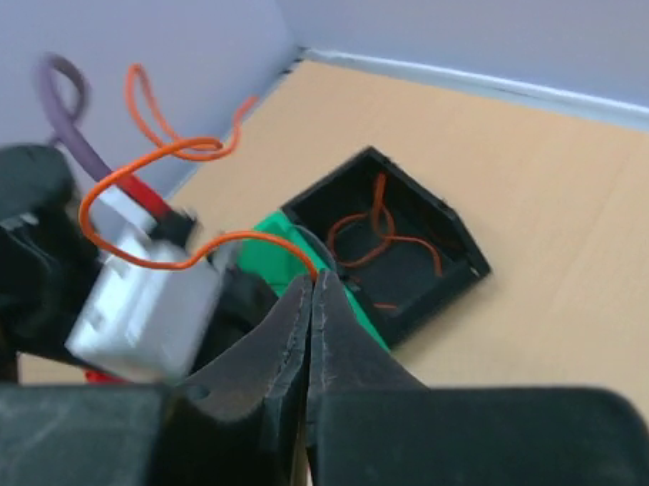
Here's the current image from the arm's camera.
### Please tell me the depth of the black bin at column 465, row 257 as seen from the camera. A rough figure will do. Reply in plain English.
It's 20 inches away.

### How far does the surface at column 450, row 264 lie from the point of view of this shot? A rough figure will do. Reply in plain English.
22 inches.

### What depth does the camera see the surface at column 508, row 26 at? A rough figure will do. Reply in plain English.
About 25 inches.

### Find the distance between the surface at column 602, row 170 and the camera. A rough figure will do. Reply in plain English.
23 inches or so.

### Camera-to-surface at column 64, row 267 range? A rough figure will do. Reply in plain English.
10 inches from the camera.

